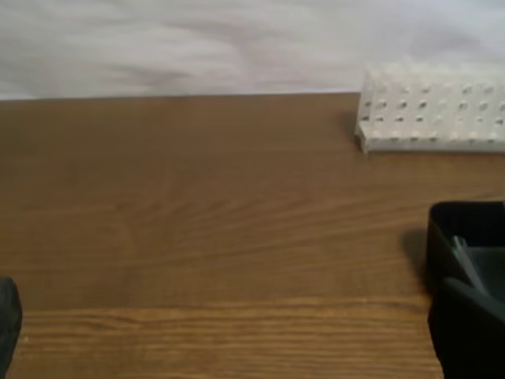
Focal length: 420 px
So is the white perforated tube rack at pixel 448,108 left of the fingers, or right of them?
[a] left
[b] right
Answer: b
What advance is still needed to bring the fingertips level with the white perforated tube rack at pixel 448,108?
[a] 17.5cm
[b] 25.3cm
[c] 36.7cm
[d] 12.0cm
Answer: c
